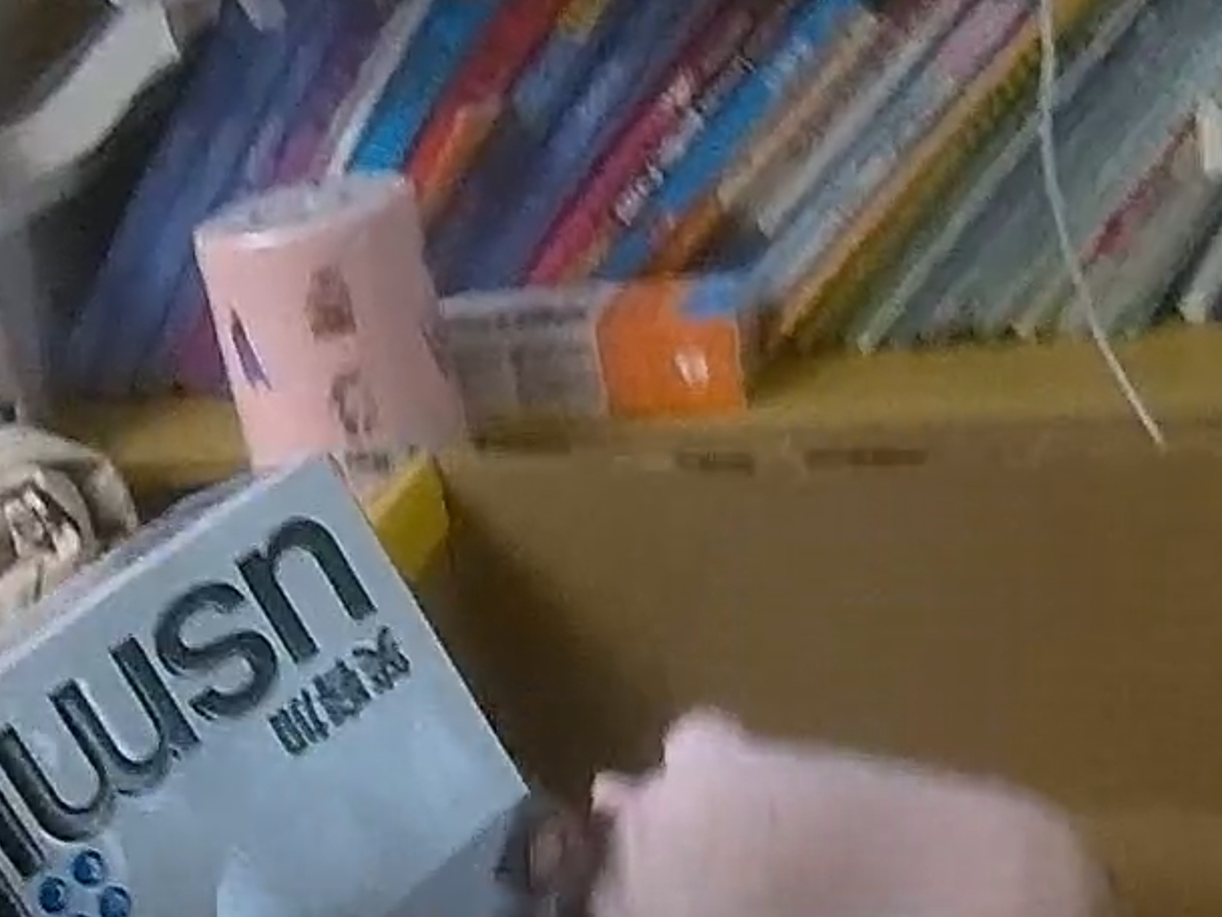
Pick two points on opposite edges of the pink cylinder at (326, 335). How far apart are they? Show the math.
Actual size ≈ 7.8 cm
Opposite edges: (224, 359), (435, 311)
Size in the image = sqrt((435 - 224)^2 + (359 - 311)^2) = 216 px
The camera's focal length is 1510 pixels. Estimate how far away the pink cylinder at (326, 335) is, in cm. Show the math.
Distance from the camera = focal length * actual size / size in the image = 1510 * 7.8 / 216 = 54.5 cm
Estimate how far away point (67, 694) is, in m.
0.149
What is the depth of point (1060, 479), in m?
0.376
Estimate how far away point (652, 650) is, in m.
0.431
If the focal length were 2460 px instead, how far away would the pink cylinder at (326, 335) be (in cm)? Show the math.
Distance from the camera = focal length * actual size / size in the image = 2460 * 7.8 / 216 = 88.8 cm
